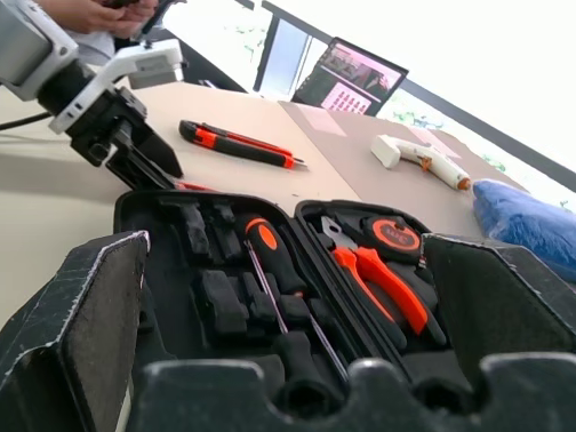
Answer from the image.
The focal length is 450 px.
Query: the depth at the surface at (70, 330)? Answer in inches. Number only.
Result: 2.3
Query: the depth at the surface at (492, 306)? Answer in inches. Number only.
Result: 3.1
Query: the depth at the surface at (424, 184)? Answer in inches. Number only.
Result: 25.2
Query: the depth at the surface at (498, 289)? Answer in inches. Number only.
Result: 3.0
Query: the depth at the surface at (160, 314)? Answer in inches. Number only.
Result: 10.2
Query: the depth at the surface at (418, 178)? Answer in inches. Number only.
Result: 25.7
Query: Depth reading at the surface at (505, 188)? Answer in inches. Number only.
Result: 23.0
